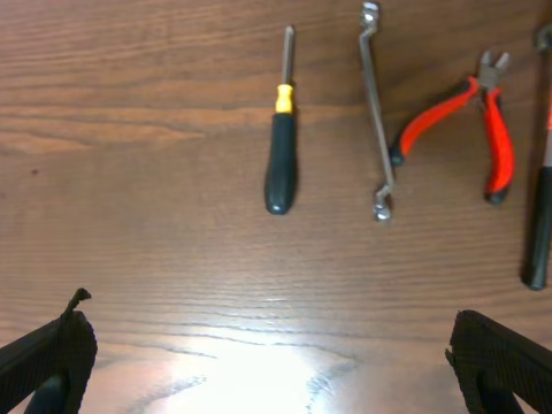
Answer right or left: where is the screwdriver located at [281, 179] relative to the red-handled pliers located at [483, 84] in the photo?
left
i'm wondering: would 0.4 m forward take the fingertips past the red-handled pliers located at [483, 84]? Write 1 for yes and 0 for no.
1
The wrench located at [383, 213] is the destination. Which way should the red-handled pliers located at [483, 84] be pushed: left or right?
left
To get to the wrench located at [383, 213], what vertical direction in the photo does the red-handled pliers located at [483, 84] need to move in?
down
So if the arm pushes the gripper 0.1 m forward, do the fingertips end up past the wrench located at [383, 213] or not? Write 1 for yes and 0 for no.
0
